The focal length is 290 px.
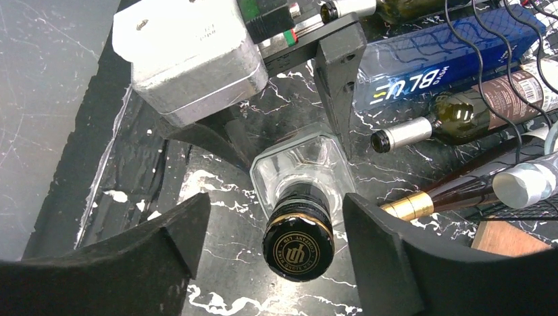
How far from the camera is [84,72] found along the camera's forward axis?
0.392m

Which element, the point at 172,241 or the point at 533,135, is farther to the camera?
the point at 533,135

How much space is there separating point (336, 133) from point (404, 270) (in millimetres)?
147

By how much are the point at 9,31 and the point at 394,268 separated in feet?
1.784

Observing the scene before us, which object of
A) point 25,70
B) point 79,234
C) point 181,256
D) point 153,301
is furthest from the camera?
point 25,70

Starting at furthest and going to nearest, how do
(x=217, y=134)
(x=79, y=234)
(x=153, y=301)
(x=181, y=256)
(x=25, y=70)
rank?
(x=25, y=70) > (x=79, y=234) > (x=217, y=134) > (x=181, y=256) > (x=153, y=301)

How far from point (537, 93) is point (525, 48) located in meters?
0.095

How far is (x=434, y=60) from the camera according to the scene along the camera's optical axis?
1.154 ft

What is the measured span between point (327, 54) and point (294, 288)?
1.015 feet

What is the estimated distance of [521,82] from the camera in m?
0.353

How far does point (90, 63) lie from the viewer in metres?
0.395

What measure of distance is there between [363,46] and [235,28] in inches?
3.14

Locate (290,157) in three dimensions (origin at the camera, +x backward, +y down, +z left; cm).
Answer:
(-19.0, 0.0, -0.8)

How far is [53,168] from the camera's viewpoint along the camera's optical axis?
0.366 m

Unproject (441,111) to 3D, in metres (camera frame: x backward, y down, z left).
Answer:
(-0.364, -0.058, -0.203)

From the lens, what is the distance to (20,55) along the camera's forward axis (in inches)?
15.34

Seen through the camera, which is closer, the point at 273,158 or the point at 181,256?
the point at 181,256

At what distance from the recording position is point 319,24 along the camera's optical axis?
0.148m

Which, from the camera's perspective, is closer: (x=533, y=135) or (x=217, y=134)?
(x=217, y=134)

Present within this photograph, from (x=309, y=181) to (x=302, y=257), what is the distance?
0.228 ft

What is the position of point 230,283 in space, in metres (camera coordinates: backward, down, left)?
(-0.361, 0.155, 0.060)

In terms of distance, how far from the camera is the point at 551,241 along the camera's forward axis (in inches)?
16.04

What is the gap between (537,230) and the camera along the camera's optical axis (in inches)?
16.10
